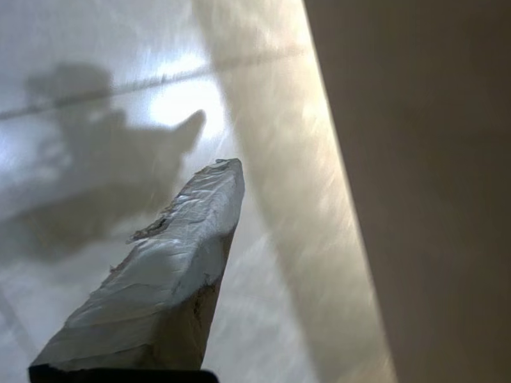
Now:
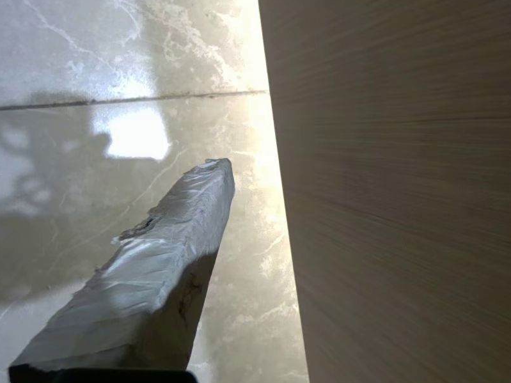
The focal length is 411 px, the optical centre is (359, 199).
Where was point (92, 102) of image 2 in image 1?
[160, 82]
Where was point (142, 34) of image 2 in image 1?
[193, 15]
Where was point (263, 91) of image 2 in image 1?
[305, 50]
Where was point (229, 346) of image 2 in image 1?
[300, 274]
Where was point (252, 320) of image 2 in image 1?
[317, 251]
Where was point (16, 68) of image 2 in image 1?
[101, 60]
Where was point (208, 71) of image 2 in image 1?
[252, 38]
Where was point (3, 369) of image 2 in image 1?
hidden
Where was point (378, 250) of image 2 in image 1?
[421, 178]
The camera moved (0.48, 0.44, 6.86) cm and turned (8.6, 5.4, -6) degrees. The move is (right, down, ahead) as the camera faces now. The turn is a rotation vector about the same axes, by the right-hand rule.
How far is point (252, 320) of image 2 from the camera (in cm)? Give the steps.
Same point in image 1: (317, 251)
Lens distortion: small
Corrected for the turn = (317, 251) rotated by (-8.6, -5.4, 6) degrees = (267, 310)
Disparity in x = 267 − 252 = 15 px
Pixels from centre = 267 − 359 = -92 px
Depth = (focal length × move right − pixels from centre × move ahead) / disparity = (411 × 0.48 − (-92) × 6.86) / 15 = (197.28 − (-631.12)) / 15 = 828.4 / 15 = 55.2 cm
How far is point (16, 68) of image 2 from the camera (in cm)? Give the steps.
Same point in image 1: (101, 60)
Lens distortion: too large to triangulate
Depth ≈ 39.3 cm
